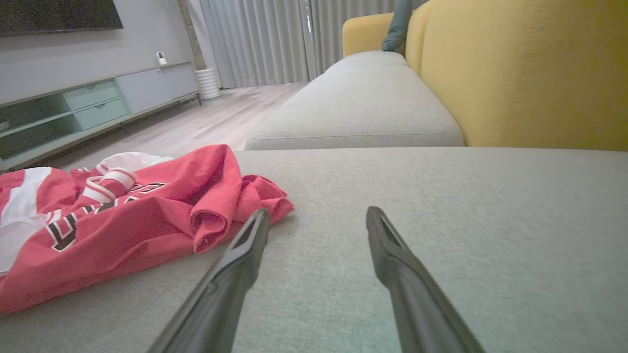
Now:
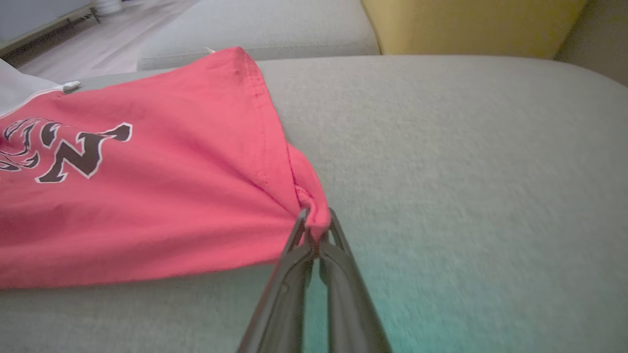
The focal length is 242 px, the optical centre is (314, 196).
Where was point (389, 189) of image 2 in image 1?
[567, 296]
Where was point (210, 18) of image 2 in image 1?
[310, 110]
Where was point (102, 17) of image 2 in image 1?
[203, 100]
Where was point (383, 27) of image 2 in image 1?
[469, 119]
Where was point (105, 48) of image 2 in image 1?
[204, 124]
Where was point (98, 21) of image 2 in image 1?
[200, 103]
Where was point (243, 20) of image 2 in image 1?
[338, 112]
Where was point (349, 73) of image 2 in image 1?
[466, 166]
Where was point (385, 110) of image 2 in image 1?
[524, 207]
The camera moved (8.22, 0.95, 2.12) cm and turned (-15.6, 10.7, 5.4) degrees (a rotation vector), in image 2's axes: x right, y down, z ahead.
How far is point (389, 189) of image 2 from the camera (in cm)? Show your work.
In image 1: (567, 296)
Lens distortion: too large to triangulate
Depth by eye ≈ 15.9 cm
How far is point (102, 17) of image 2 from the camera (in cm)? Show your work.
In image 1: (203, 100)
Lens distortion: too large to triangulate
Depth by eye ≈ 241.6 cm
